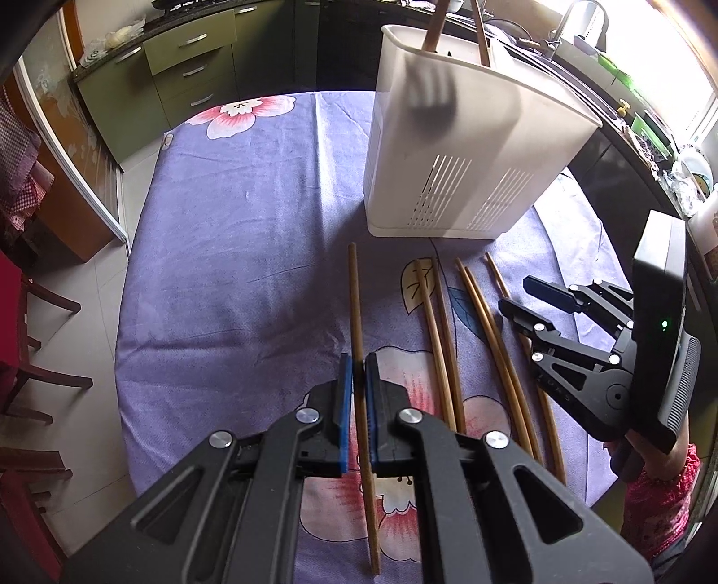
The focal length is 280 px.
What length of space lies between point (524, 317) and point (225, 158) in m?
0.33

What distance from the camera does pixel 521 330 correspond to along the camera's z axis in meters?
0.18

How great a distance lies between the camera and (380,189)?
0.17 metres

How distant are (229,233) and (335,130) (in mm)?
174

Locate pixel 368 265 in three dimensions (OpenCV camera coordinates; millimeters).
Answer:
(9, -23, 215)

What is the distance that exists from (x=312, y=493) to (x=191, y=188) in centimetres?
29.2

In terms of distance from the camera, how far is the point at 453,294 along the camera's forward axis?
0.702ft

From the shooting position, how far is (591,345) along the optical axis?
0.21m

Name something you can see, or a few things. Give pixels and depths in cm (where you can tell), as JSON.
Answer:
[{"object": "single long bamboo chopstick", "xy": [358, 315]}, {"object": "purple floral tablecloth", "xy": [234, 252], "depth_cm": 20.9}]

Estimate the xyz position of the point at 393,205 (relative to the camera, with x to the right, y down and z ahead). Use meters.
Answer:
(0.026, -0.062, 0.184)

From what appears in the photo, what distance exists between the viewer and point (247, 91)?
1.29 metres

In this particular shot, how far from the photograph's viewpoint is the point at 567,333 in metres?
0.21

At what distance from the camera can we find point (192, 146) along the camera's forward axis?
25.9 centimetres

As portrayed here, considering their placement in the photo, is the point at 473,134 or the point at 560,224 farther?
the point at 560,224

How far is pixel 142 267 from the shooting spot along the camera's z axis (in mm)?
196

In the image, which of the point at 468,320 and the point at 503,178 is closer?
the point at 503,178

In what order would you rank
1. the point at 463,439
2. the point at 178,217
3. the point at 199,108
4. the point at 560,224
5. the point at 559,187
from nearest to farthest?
the point at 463,439
the point at 178,217
the point at 560,224
the point at 559,187
the point at 199,108

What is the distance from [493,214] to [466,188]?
0.05 meters
